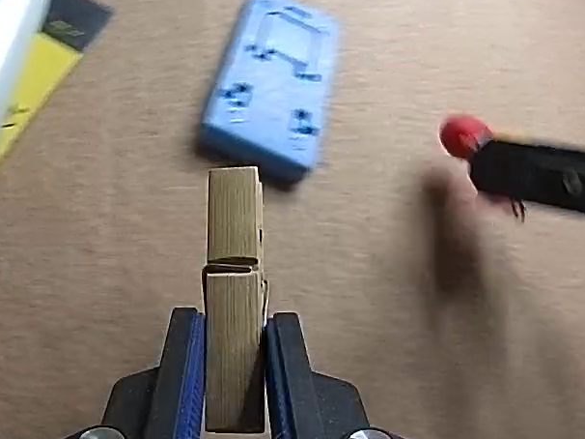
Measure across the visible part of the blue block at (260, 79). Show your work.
Physical span ≈ 3.9 cm
Opposite edges: (222, 65), (328, 104)
Span in pixels = √((328 − 222)² + (104 − 65)²) = 113 px
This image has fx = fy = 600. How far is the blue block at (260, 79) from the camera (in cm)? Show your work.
Distance from the camera = focal length × physical span ÷ span in pixels = 600 × 3.9 ÷ 113 = 20.7 cm
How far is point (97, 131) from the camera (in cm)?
17.8
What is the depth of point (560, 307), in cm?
20.4
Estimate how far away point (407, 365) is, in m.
0.173
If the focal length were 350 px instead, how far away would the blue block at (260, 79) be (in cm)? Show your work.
Distance from the camera = focal length × physical span ÷ span in pixels = 350 × 3.9 ÷ 113 = 12.1 cm
